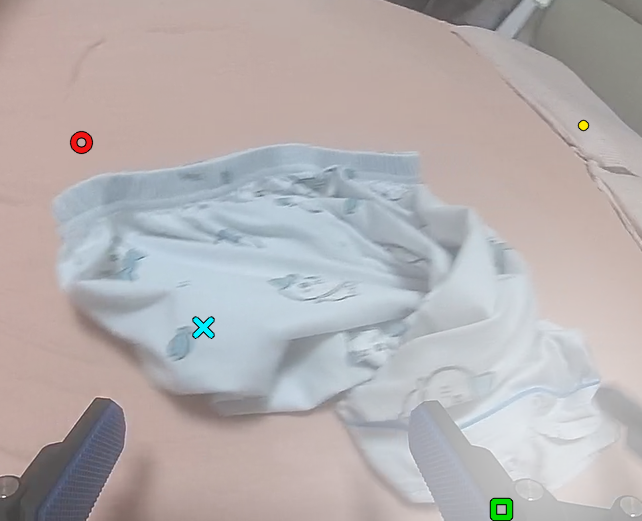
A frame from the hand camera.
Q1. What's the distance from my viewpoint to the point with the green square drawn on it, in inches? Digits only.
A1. 2.7

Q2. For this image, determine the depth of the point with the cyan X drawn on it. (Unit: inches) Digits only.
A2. 6.0

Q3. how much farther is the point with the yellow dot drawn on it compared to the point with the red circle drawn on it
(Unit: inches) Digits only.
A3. 16.8

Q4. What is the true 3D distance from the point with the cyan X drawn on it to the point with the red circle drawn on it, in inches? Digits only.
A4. 8.2

